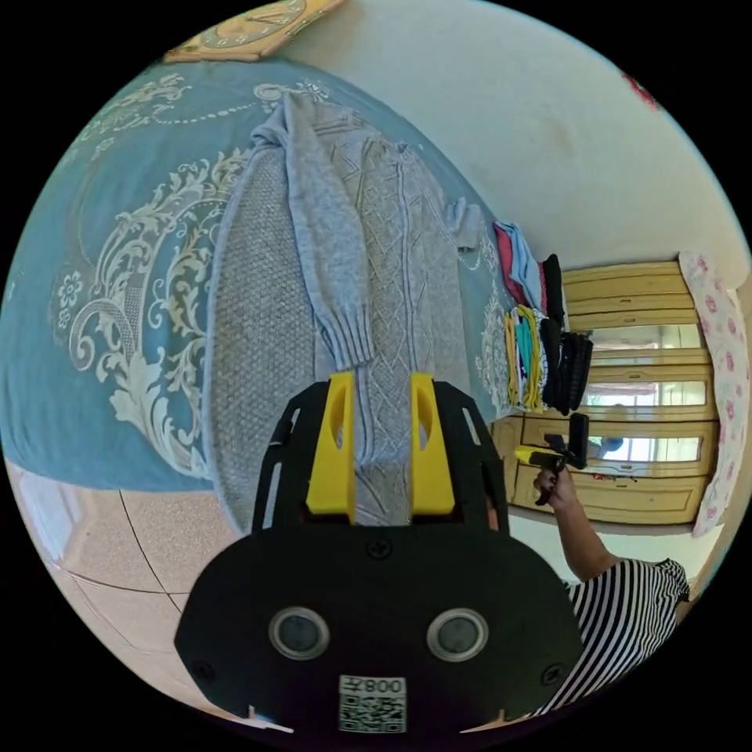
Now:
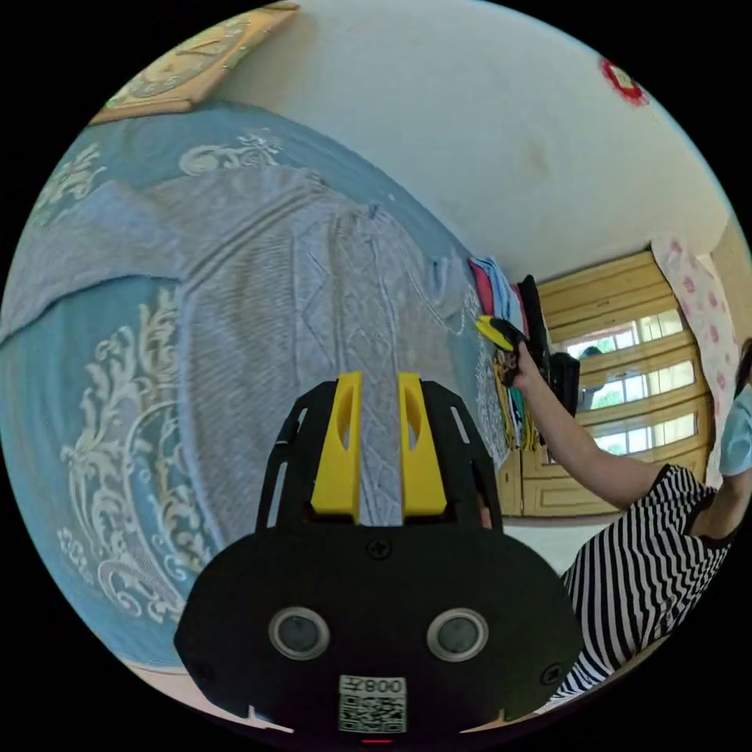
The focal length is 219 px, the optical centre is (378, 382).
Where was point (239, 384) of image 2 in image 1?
[273, 204]
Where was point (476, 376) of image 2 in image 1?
[485, 314]
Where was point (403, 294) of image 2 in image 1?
[418, 207]
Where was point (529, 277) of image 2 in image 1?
[553, 256]
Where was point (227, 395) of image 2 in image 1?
[262, 208]
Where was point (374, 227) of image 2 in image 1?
[401, 158]
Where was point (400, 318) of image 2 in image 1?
[414, 222]
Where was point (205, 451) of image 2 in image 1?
[230, 234]
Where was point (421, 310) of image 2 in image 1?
[435, 227]
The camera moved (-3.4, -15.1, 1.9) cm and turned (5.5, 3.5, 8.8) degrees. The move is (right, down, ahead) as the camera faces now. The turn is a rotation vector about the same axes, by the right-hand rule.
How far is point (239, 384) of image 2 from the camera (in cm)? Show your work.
Match in image 1: (273, 204)
Lens distortion: too large to triangulate
Depth by eye: about 15.8 cm
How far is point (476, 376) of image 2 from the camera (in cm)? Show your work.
Match in image 1: (485, 314)
Lens distortion: too large to triangulate
Depth by eye: about 53.3 cm
